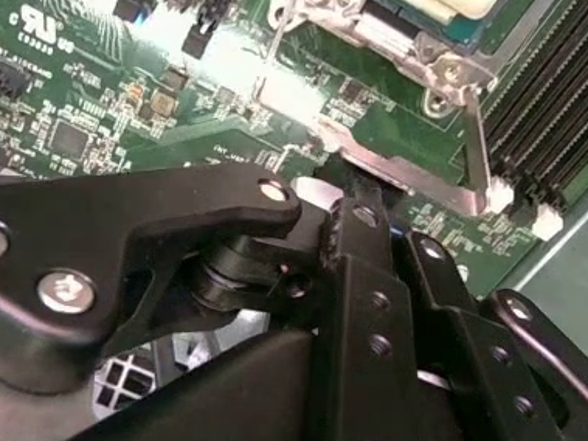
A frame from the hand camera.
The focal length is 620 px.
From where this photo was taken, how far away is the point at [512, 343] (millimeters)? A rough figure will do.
Approximately 101mm.

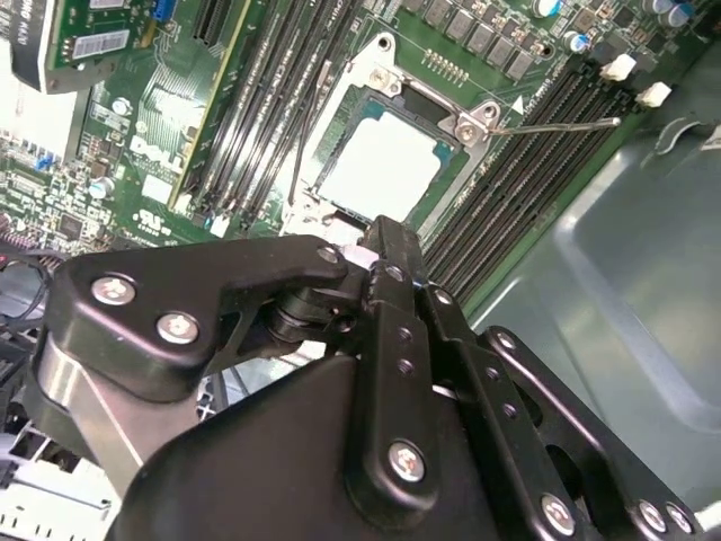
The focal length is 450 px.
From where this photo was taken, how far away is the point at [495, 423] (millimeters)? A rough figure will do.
Approximately 79mm.

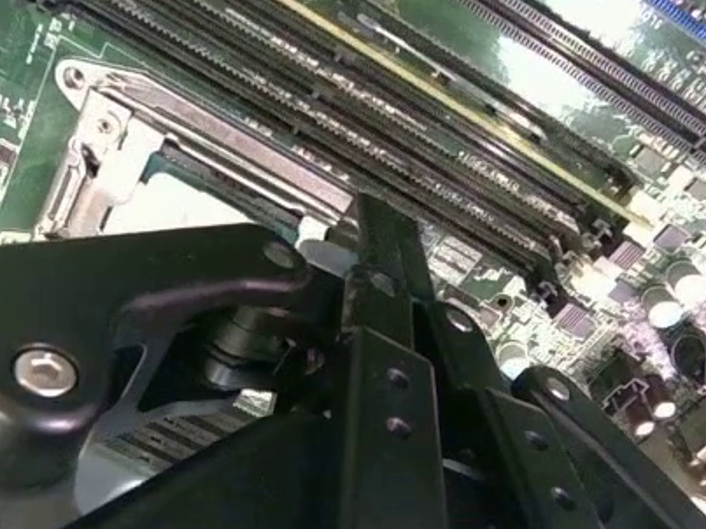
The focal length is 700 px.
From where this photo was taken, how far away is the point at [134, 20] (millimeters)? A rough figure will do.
Approximately 162mm.

